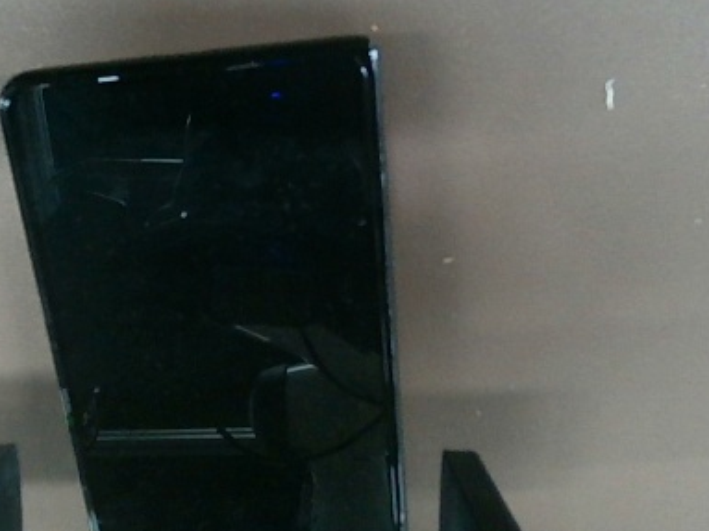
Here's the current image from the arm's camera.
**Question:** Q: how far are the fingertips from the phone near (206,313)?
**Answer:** 4.7cm

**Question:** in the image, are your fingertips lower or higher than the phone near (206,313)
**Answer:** lower

